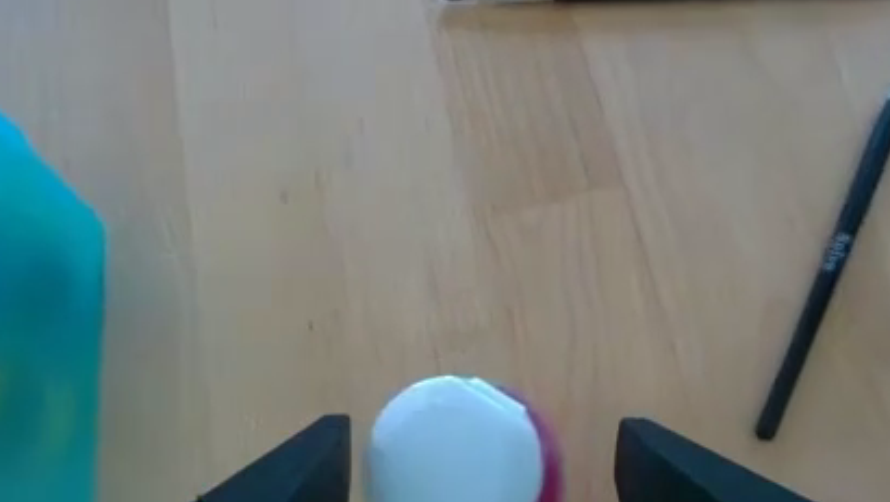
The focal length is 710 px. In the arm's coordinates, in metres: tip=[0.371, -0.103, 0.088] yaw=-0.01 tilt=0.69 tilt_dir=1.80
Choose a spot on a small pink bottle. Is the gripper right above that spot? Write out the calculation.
Small pink bottle: pixel (465, 470)
Spot straight below the gripper: (481, 446)
Error right in the picture: about -0.002 m
Error up in the picture: about -0.005 m
Picture right, in the arm's axes = (cos(yaw), sin(yaw)) = (cos(-0.01), sin(-0.01)) = (1.000, -0.010)
Picture up, in the arm's axes = (-sin(yaw), cos(yaw)) = (0.010, 1.000)
Move = error right * picture right + error up * picture up = -0.002 * (1.000, -0.010) + (-0.005) * (0.010, 1.000) = (-0.002, -0.005) m
Target = tip + move = (0.371, -0.103) + (-0.002, -0.005) = (0.369, -0.108) m
Length of the move = sqrt((-0.002)^2 + (-0.005)^2) = 0.005 m
Lined up (within 0.02 m)? 0.005 < 0.02, so yes
